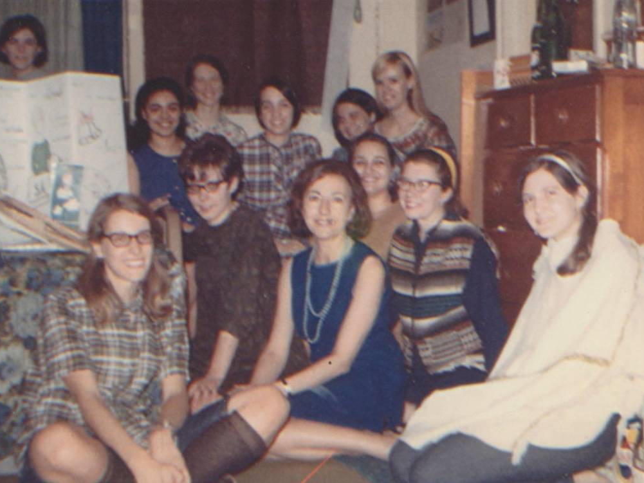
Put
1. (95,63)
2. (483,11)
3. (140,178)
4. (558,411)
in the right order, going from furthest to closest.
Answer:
(95,63)
(483,11)
(140,178)
(558,411)

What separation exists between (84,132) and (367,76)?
2739 mm

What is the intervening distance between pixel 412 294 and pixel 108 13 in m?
2.77

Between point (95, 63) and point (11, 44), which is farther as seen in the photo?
point (95, 63)

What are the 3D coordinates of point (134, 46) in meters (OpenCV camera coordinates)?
(-1.01, -1.05, 4.31)

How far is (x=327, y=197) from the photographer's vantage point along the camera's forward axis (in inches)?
86.1

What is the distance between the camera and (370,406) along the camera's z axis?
7.14ft

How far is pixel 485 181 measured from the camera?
2662 mm

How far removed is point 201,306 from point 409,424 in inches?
28.9

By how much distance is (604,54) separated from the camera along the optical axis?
2.80 metres

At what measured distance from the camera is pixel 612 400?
5.84 feet

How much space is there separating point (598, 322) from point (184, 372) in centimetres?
95

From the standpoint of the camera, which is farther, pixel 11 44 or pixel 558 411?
pixel 11 44

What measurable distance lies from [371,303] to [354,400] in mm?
270

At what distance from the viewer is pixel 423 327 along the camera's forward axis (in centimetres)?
223

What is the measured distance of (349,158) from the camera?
2674 mm

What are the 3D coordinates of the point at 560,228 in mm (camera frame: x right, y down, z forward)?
(567, -31, 1928)

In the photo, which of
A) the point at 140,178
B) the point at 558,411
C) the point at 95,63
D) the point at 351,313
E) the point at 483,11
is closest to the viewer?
the point at 558,411

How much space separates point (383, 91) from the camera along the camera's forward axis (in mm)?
3098

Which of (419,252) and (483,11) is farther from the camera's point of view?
(483,11)

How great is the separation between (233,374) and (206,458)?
1.58 ft

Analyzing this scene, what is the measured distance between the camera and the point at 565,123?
228 centimetres

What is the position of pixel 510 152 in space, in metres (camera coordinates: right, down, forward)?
(0.59, -0.28, 2.53)
